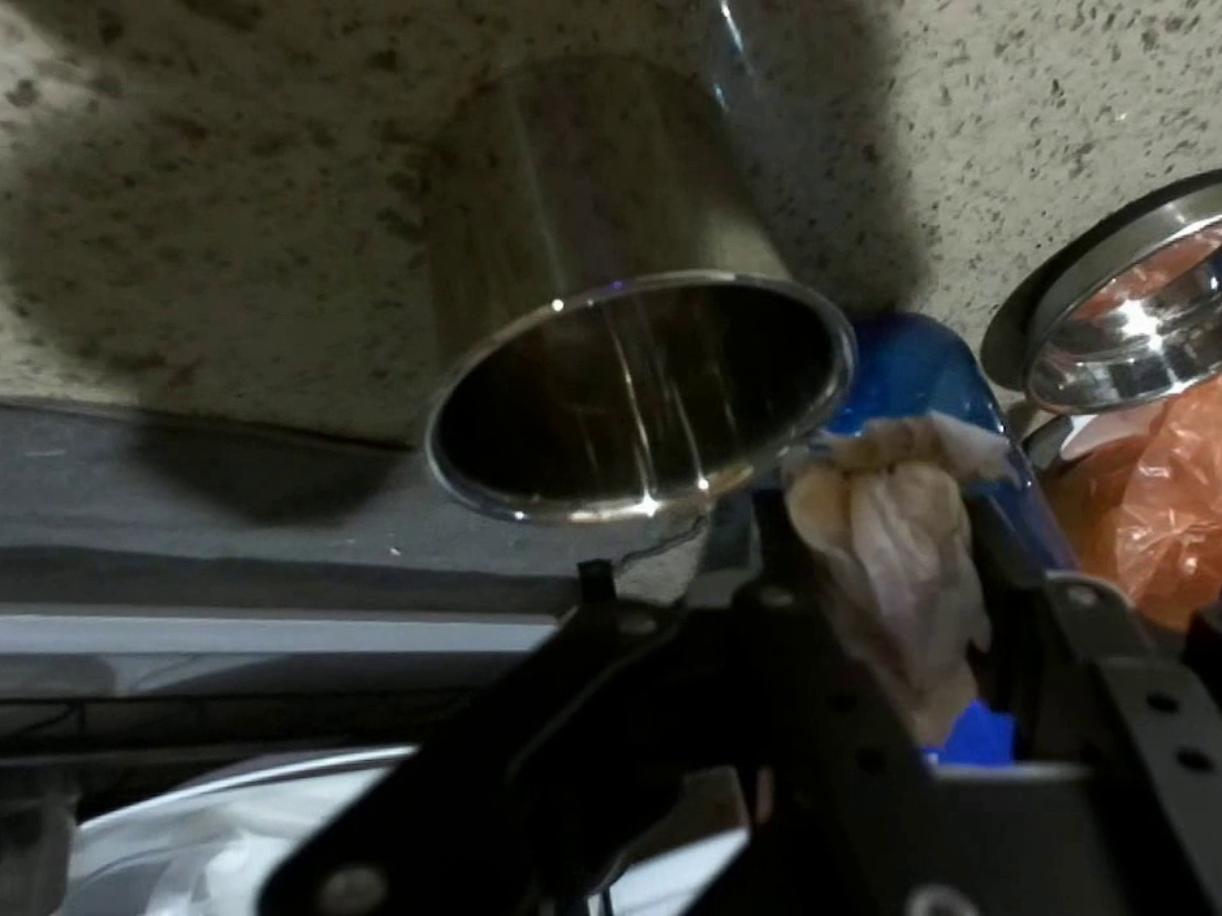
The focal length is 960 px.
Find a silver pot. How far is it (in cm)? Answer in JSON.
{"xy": [644, 351], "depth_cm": 29.1}
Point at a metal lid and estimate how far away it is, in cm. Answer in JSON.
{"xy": [1217, 260], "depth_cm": 36.8}
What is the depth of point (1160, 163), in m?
0.32
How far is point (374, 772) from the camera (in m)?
0.37
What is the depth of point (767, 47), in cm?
23.8
